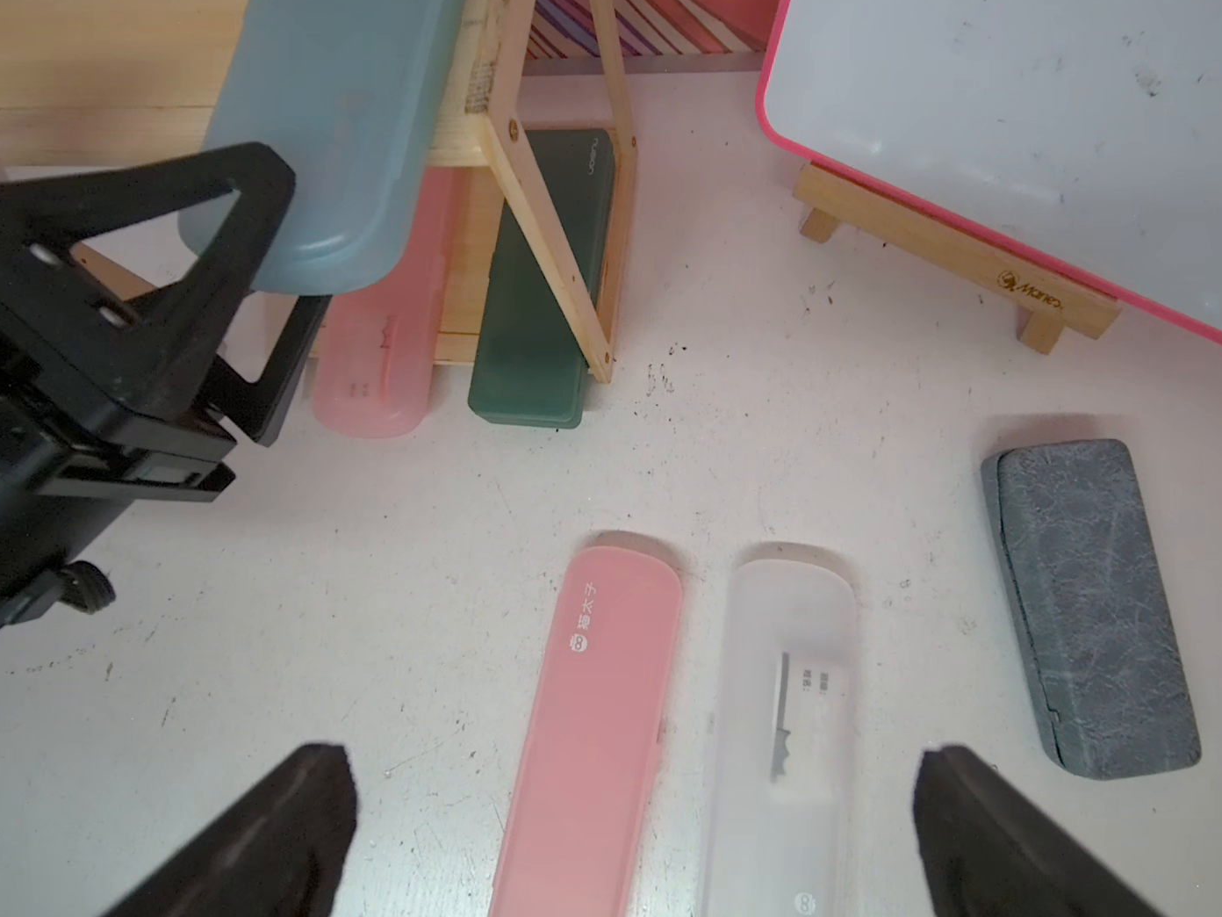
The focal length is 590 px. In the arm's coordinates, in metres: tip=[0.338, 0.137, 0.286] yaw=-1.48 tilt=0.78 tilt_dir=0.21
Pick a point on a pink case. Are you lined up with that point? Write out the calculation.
Pink case: at (593, 740)
Spot straight below the gripper: (695, 683)
Offset right in the image ≈ -0.058 m
Offset up in the image ≈ -0.029 m
Image right, in the arm's axes = (cos(yaw), sin(yaw)) = (cos(-1.48), sin(-1.48)) = (0.091, -0.996)
Image up, in the arm's axes = (-sin(yaw), cos(yaw)) = (0.996, 0.091)
Move = offset right · image right + offset up · image up = -0.058 · (0.091, -0.996) + (-0.029) · (0.996, 0.091) = (-0.034, 0.055) m
Goal = tip + move = (0.338, 0.137) + (-0.034, 0.055) = (0.304, 0.192) m
Length of the move = √((-0.034)² + 0.055²) = 0.065 m
Lined up (within 0.02 m)? 0.065 ≥ 0.02, so no
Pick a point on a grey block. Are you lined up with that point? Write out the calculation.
Grey block: at (1067, 509)
Spot straight below the gripper: (695, 683)
Offset right in the image ≈ 0.207 m
Offset up in the image ≈ 0.089 m
Image right, in the arm's axes = (cos(yaw), sin(yaw)) = (cos(-1.48), sin(-1.48)) = (0.091, -0.996)
Image up, in the arm's axes = (-sin(yaw), cos(yaw)) = (0.996, 0.091)
Move = offset right · image right + offset up · image up = 0.207 · (0.091, -0.996) + 0.089 · (0.996, 0.091) = (0.107, -0.198) m
Goal = tip + move = (0.338, 0.137) + (0.107, -0.198) = (0.445, -0.061) m
Length of the move = √(0.107² + (-0.198)²) = 0.225 m
Lined up (within 0.02 m)? 0.225 ≥ 0.02, so no
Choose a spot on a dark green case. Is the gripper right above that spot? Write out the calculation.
Dark green case: at (528, 367)
Spot straight below the gripper: (695, 683)
Offset right in the image ≈ -0.101 m
Offset up in the image ≈ 0.175 m
Image right, in the arm's axes = (cos(yaw), sin(yaw)) = (cos(-1.48), sin(-1.48)) = (0.091, -0.996)
Image up, in the arm's axes = (-sin(yaw), cos(yaw)) = (0.996, 0.091)
Move = offset right · image right + offset up · image up = -0.101 · (0.091, -0.996) + 0.175 · (0.996, 0.091) = (0.165, 0.117) m
Goal = tip + move = (0.338, 0.137) + (0.165, 0.117) = (0.503, 0.254) m
Length of the move = √(0.165² + 0.117²) = 0.202 m
Lined up (within 0.02 m)? 0.202 ≥ 0.02, so no
